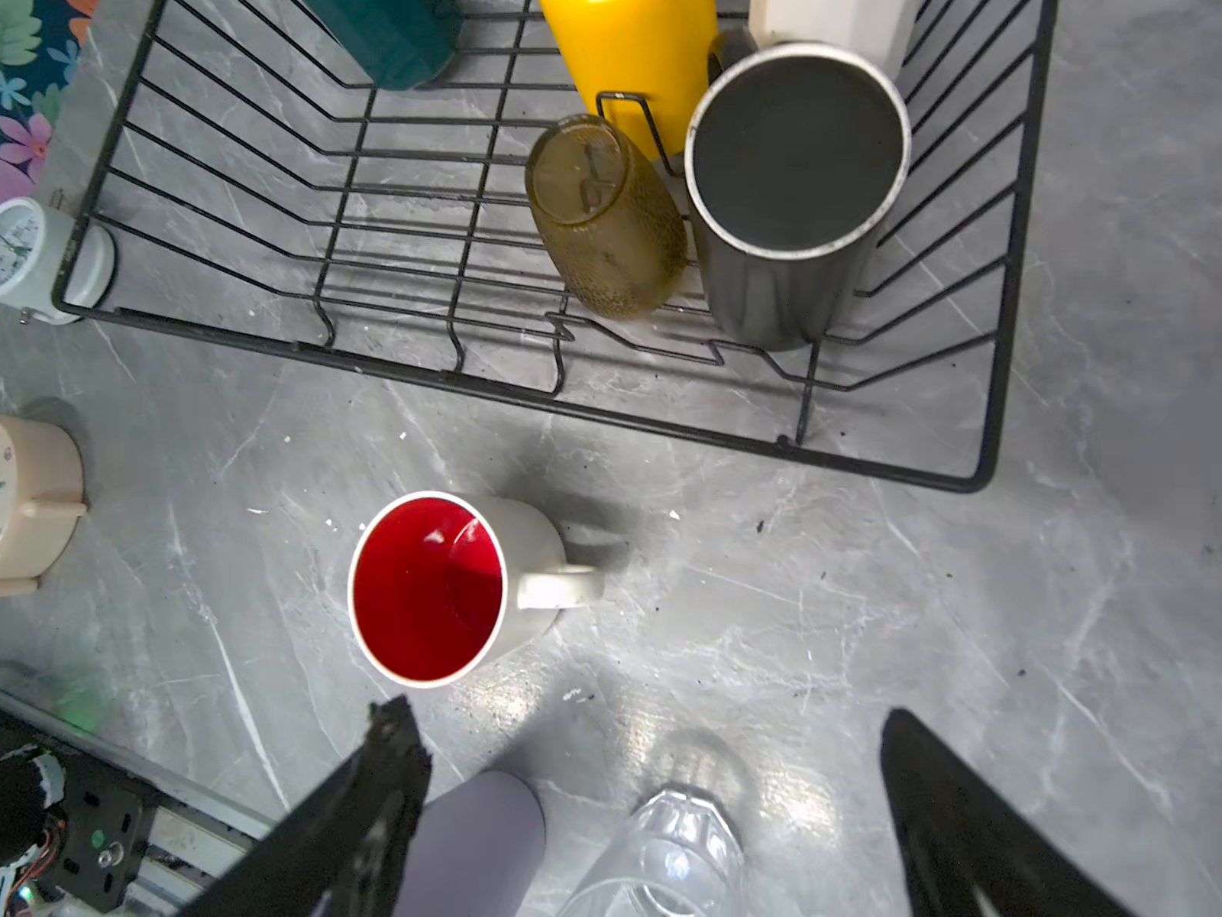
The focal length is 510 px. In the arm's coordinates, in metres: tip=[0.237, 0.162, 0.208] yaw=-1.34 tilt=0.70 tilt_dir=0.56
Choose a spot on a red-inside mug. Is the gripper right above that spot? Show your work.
Red-inside mug: pixel (463, 578)
Going straight down, the gripper lands at: (736, 609)
Offset right in the picture ≈ -0.162 m
Offset up in the picture ≈ 0.014 m
Picture right, in the arm's axes = (cos(yaw), sin(yaw)) = (cos(-1.34), sin(-1.34)) = (0.229, -0.973)
Picture up, in the arm's axes = (-sin(yaw), cos(yaw)) = (0.973, 0.229)
Move = offset right × picture right + offset up × picture up = -0.162 × (0.229, -0.973) + 0.014 × (0.973, 0.229) = (-0.023, 0.161) m
New position = tip + move = (0.237, 0.162) + (-0.023, 0.161) = (0.214, 0.323) m
Distance to move = √((-0.023)² + 0.161²) = 0.163 m
Lined up (within 0.02 m)? 0.163 ≥ 0.02, so no
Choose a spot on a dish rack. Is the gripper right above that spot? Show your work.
Dish rack: pixel (331, 202)
Going straight down, the gripper lands at: (736, 609)
Offset right in the picture ≈ -0.298 m
Offset up in the picture ≈ 0.275 m
Picture right, in the arm's axes = (cos(yaw), sin(yaw)) = (cos(-1.34), sin(-1.34)) = (0.229, -0.973)
Picture up, in the arm's axes = (-sin(yaw), cos(yaw)) = (0.973, 0.229)
Move = offset right × picture right + offset up × picture up = -0.298 × (0.229, -0.973) + 0.275 × (0.973, 0.229) = (0.199, 0.353) m
New position = tip + move = (0.237, 0.162) + (0.199, 0.353) = (0.436, 0.515) m
Distance to move = √(0.199² + 0.353²) = 0.405 m
Lined up (within 0.02 m)? 0.405 ≥ 0.02, so no
